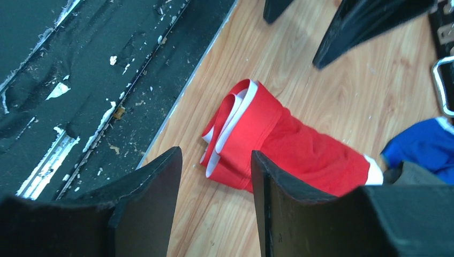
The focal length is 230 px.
Q: Lateral offset, tool tip to the grey garment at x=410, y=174? Tell me briefly.
A: It's 24.3 cm to the right.
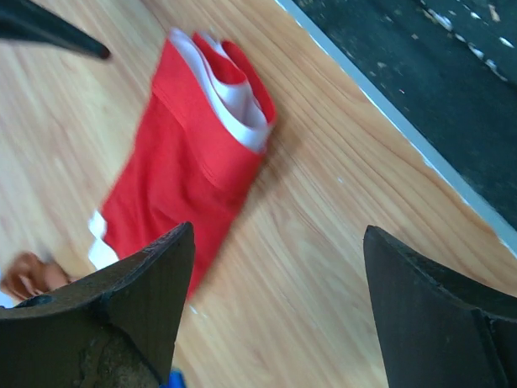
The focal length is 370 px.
Q: Lateral offset, tool tip to the brown garment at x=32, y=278? Tell me briefly.
A: It's 29.8 cm to the left.
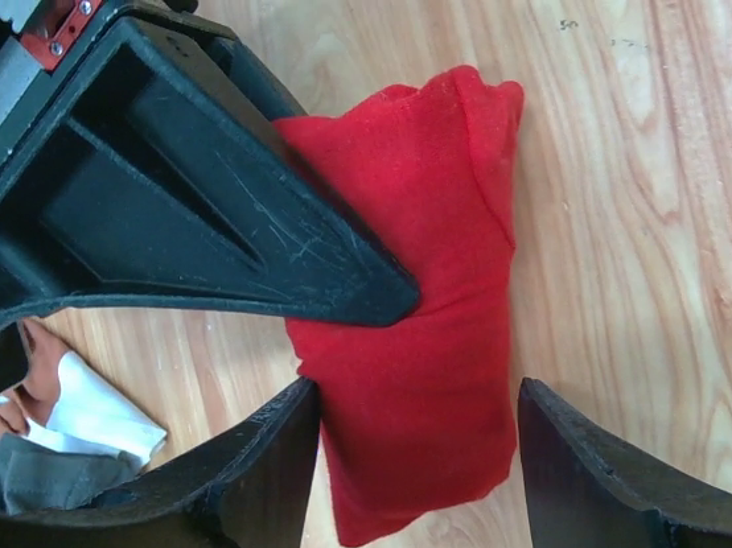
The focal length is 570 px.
Q: Lateral offset, tool tip to the grey garment at x=38, y=478? Tell me briefly.
A: It's 16.8 cm to the left.
